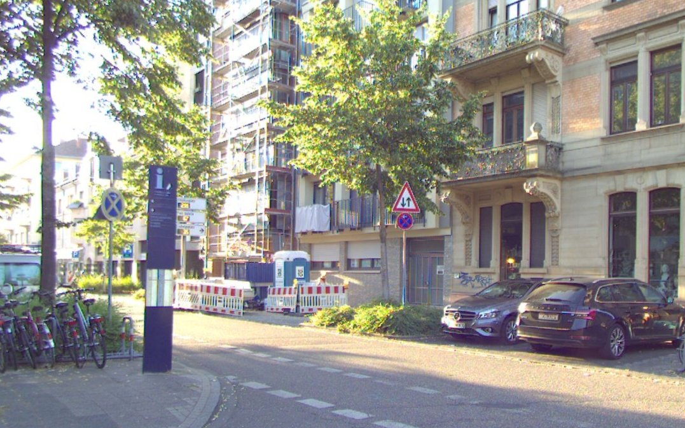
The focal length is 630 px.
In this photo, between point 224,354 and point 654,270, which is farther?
point 654,270

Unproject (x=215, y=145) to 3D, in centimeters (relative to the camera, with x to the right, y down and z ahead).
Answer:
(-729, -378, 3660)

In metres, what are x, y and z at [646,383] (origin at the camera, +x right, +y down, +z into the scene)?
(4.26, 2.28, 8.58)

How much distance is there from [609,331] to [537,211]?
906cm

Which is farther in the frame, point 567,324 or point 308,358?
point 567,324

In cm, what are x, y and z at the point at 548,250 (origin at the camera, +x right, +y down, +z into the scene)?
(652, 113, 1970)

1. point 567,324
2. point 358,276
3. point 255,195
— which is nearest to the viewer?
point 567,324

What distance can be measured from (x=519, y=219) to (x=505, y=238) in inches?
129

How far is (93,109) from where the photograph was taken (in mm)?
14578

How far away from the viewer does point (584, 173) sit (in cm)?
1891

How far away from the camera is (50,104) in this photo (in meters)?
15.2

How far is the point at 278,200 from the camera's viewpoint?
1257 inches

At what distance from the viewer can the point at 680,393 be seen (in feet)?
25.6

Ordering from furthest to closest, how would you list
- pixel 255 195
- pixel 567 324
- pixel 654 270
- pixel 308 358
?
pixel 255 195
pixel 654 270
pixel 567 324
pixel 308 358

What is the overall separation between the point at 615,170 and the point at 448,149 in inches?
201

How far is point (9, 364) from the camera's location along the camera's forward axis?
8686mm

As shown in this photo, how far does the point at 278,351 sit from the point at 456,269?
41.9ft

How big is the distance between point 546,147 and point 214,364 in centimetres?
1373

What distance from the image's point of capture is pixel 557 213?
1957 cm

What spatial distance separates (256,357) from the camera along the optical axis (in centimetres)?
1035

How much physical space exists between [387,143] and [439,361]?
7974mm

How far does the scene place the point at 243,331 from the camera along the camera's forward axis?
14.4 meters

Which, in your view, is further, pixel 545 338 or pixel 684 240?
pixel 684 240
